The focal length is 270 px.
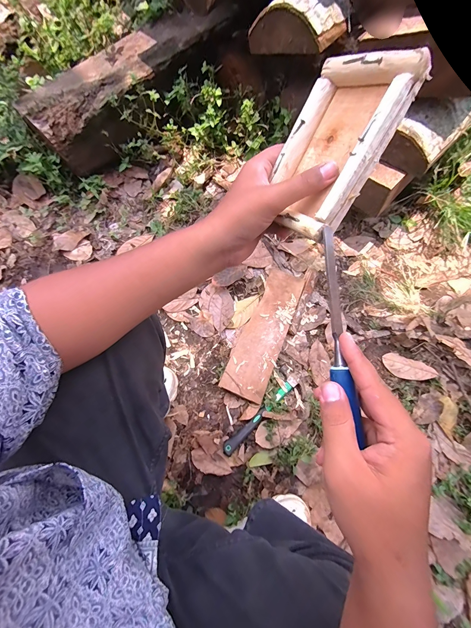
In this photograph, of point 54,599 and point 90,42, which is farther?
point 90,42

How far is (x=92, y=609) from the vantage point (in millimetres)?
221

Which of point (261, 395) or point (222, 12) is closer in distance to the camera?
point (261, 395)

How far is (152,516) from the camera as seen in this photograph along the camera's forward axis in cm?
34.4

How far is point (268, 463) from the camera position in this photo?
25.69 inches

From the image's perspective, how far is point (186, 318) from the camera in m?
0.812

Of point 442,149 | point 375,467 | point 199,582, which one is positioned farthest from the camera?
point 442,149

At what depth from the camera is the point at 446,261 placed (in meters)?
0.912

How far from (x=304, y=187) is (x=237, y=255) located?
0.090m

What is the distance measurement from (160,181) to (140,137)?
13.1 centimetres

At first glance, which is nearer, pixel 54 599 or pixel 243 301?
pixel 54 599

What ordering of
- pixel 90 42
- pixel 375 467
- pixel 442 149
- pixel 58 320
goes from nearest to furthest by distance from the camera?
1. pixel 375 467
2. pixel 58 320
3. pixel 442 149
4. pixel 90 42

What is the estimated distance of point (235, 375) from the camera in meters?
0.712

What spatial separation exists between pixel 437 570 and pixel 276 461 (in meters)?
0.408

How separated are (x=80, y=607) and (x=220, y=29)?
4.367 feet

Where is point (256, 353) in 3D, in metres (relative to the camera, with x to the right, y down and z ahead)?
(0.058, 0.107, 0.739)

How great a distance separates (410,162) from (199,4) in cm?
70.5

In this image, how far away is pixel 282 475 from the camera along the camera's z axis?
0.648m

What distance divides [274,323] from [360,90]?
1.902 feet

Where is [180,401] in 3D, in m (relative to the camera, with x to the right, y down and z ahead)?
(-0.143, 0.228, 0.715)

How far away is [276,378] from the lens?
0.733 meters

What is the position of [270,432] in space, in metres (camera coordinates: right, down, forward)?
(0.086, 0.292, 0.674)

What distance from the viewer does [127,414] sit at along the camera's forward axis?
0.342 meters
